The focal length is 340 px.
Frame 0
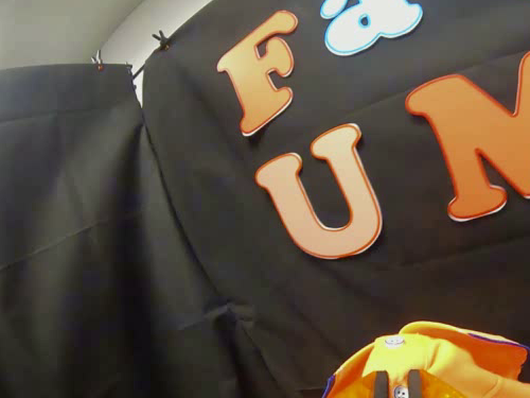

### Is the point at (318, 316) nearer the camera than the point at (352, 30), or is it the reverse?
the point at (352, 30)

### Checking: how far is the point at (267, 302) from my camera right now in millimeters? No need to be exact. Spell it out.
nine hundred ninety-one millimetres

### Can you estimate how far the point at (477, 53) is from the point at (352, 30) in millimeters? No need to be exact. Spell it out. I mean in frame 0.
two hundred ninety-nine millimetres

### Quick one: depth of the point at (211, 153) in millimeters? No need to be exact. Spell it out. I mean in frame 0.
one thousand forty millimetres

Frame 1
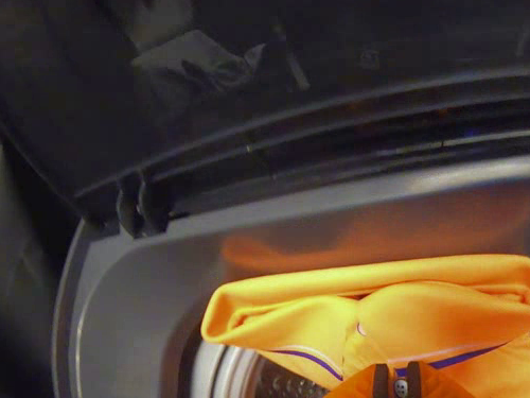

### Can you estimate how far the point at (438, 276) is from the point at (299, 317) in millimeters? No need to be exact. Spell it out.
seventy millimetres

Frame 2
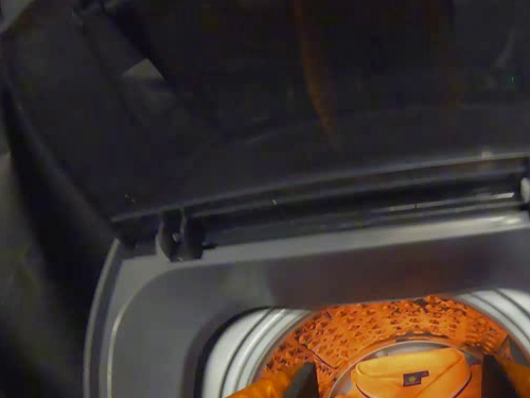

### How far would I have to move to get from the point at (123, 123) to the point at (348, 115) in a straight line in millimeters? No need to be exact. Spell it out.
one hundred forty-seven millimetres

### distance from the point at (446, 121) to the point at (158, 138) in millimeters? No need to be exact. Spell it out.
one hundred seventy-one millimetres

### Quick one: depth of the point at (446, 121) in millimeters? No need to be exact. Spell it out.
one hundred fifty millimetres

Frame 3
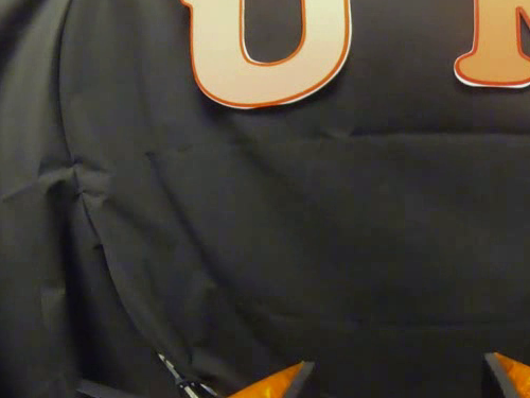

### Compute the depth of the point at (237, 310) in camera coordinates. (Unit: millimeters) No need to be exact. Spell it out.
seven hundred sixteen millimetres

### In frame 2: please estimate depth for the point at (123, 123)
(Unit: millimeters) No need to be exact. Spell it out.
two hundred ten millimetres

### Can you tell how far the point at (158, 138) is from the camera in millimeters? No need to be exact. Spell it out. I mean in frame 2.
two hundred eleven millimetres

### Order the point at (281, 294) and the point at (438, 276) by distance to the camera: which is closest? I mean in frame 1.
the point at (438, 276)

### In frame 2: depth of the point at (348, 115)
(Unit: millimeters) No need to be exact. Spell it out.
one hundred sixty-six millimetres

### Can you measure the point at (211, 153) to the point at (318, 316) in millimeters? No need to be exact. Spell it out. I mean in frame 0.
six hundred thirty-five millimetres

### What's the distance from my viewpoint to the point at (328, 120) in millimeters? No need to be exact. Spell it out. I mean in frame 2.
one hundred seventy-two millimetres

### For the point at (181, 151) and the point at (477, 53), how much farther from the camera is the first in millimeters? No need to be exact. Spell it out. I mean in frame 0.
five hundred eighty-six millimetres

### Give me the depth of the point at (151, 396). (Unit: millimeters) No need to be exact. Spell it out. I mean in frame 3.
seven hundred fifty-six millimetres

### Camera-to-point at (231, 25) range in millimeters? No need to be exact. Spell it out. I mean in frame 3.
five hundred thirteen millimetres

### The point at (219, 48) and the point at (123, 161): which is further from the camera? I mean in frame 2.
the point at (123, 161)

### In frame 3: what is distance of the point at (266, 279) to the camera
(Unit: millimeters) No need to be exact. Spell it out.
six hundred fifty-one millimetres

